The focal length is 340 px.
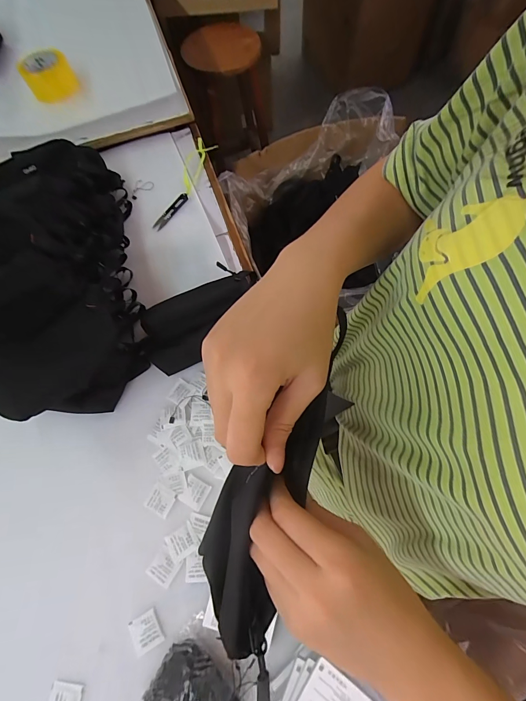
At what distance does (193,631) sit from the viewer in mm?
442

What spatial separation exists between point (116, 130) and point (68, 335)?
547 millimetres

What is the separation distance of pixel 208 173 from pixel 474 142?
0.659m

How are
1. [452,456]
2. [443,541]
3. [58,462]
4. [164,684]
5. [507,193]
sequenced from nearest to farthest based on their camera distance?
[507,193] < [452,456] < [443,541] < [164,684] < [58,462]

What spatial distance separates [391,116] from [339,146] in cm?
18.3

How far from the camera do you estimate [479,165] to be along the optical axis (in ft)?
0.656

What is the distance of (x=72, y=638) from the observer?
0.455m

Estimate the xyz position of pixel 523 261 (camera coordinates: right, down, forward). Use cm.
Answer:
(12.9, -4.4, 16.6)

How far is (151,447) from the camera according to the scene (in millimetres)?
536

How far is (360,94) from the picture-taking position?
986 mm

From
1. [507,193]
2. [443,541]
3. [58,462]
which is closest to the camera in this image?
[507,193]

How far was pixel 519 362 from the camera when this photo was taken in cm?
16.7

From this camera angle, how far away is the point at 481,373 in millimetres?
185

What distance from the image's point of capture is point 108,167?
2.390 ft

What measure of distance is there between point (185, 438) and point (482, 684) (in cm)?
42.2

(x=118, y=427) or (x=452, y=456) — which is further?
(x=118, y=427)

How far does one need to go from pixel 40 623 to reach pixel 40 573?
0.199 feet

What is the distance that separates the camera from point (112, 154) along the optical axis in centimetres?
74.5

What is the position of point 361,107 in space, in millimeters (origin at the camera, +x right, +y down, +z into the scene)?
(296, -733, 1013)

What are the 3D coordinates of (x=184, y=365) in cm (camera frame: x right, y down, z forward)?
(-13.1, 2.5, 56.1)

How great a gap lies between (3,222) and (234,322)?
1.363 ft

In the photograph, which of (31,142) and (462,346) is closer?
(462,346)

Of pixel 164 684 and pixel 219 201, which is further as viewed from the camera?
pixel 219 201
